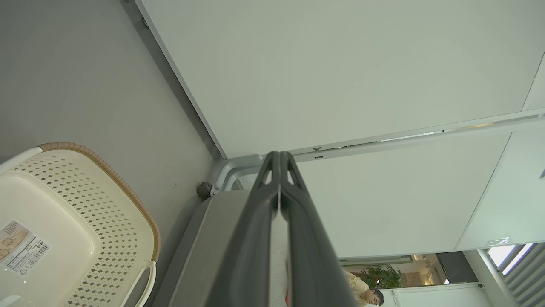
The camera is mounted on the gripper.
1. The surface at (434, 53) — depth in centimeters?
60.5 cm.
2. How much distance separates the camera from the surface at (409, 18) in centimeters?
55.7 cm.
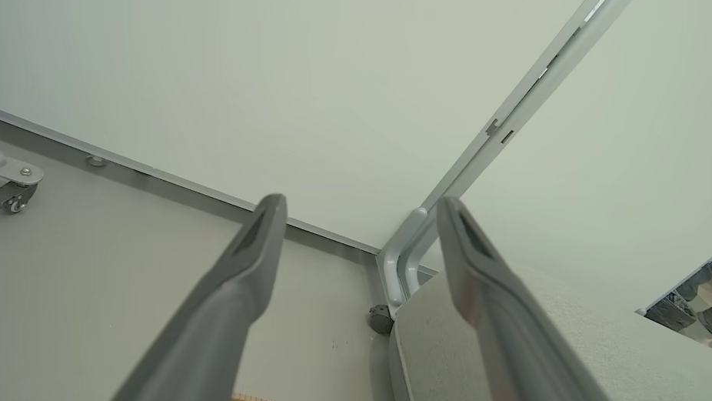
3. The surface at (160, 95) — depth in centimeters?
65.7 cm.
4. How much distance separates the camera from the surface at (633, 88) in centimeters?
79.1 cm.
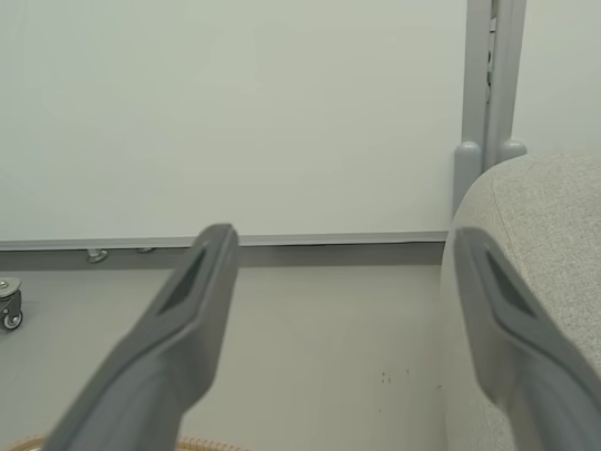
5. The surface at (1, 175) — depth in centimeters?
93.0 cm.
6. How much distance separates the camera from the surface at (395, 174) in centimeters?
84.7 cm.
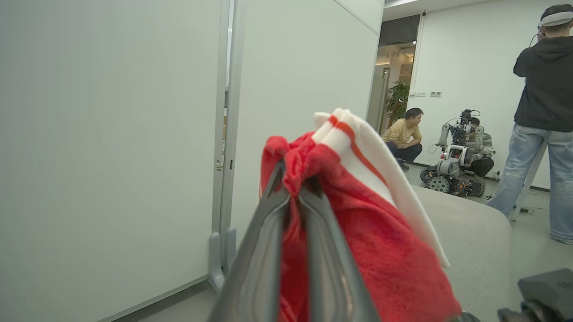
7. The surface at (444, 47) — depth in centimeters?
351.4 cm.
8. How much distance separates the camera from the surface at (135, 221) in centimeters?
59.5 cm.
